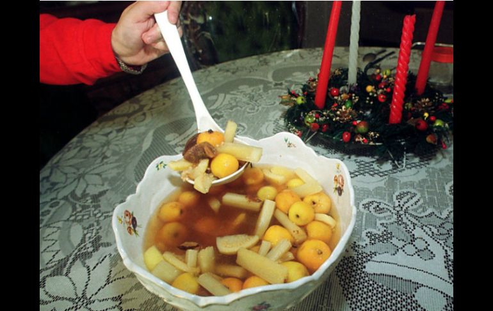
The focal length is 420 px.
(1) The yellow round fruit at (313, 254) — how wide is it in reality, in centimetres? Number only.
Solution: 4.0
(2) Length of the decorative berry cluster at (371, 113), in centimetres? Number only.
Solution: 30.0
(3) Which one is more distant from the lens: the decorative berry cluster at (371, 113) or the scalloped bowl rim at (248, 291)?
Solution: decorative berry cluster
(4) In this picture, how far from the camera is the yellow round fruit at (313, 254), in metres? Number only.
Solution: 0.497
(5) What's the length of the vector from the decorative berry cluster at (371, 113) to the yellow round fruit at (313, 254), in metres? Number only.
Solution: 0.343
